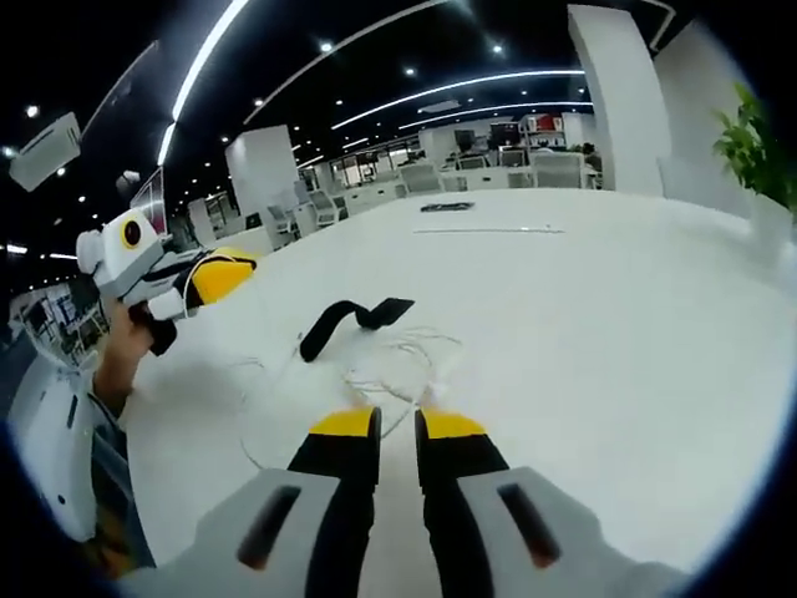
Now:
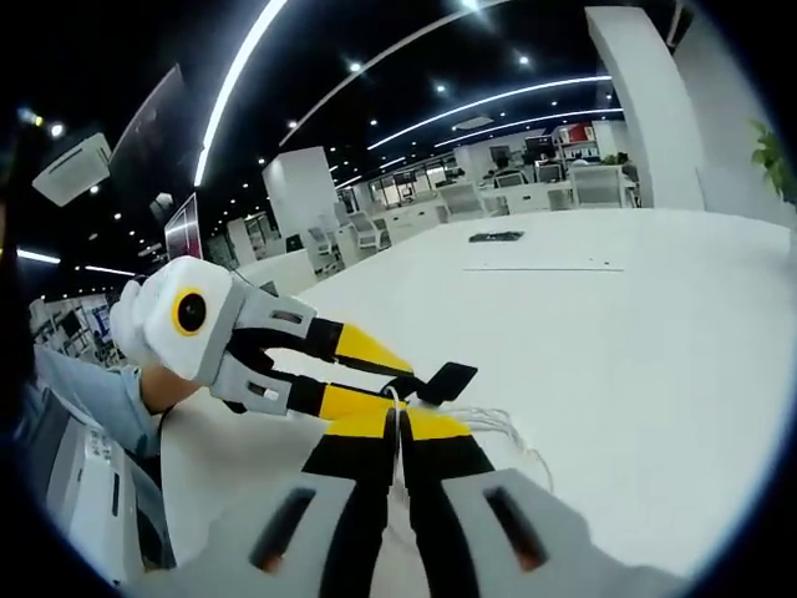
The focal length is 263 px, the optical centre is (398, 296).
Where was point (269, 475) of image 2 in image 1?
[191, 417]
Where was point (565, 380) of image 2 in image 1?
[464, 336]
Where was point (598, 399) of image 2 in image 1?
[495, 355]
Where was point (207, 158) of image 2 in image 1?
[172, 136]
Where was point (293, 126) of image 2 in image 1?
[258, 104]
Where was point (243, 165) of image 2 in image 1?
[207, 143]
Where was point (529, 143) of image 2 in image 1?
[495, 129]
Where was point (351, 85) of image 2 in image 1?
[320, 64]
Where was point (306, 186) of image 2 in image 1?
[268, 164]
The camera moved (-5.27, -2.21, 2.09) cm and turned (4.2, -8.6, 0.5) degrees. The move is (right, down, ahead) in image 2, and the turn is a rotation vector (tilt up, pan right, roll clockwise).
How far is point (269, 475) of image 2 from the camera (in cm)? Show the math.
Same point in image 1: (191, 417)
Lens distortion: too large to triangulate
Estimated depth ≈ 15.2 cm
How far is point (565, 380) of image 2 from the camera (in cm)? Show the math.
Same point in image 1: (464, 336)
Lens distortion: too large to triangulate
Estimated depth ≈ 17.7 cm
